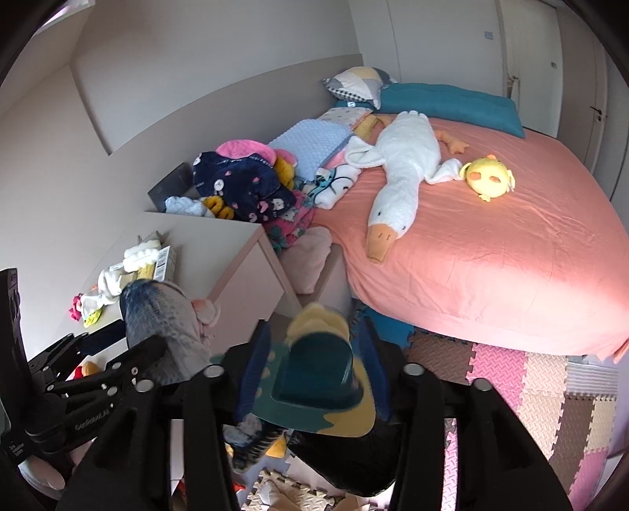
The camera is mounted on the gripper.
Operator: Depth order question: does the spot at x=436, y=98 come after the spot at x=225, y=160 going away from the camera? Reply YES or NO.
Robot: YES
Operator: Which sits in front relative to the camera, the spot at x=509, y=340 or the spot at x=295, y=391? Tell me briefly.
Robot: That's the spot at x=295, y=391.
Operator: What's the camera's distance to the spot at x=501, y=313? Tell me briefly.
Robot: Approximately 61.8 cm.
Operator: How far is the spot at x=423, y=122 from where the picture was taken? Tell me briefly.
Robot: Close to 87.1 cm.
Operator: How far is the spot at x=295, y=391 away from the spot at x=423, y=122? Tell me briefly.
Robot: Somewhere around 115.2 cm.
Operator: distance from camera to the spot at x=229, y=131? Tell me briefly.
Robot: Estimated at 81.6 cm.
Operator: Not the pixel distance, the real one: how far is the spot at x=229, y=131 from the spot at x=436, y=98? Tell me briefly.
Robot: Straight line: 135.2 cm.
